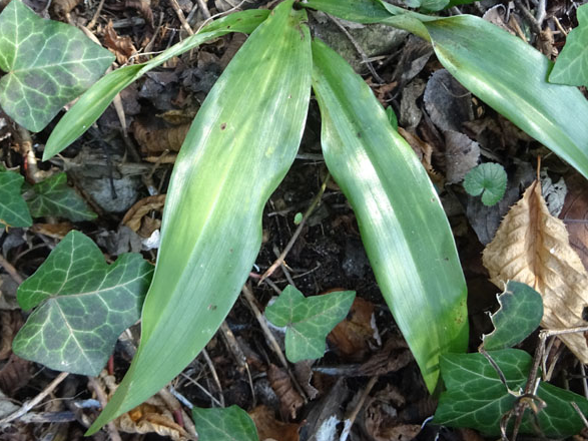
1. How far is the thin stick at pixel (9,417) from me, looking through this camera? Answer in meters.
0.254 meters.
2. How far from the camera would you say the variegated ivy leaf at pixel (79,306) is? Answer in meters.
0.237 meters.
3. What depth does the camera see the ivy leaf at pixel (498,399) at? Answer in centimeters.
23.4 centimeters.
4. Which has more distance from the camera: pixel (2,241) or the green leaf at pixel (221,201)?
Pixel (2,241).
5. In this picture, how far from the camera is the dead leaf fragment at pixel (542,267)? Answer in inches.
10.0 inches.
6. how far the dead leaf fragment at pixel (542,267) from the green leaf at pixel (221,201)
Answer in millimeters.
125 millimeters.
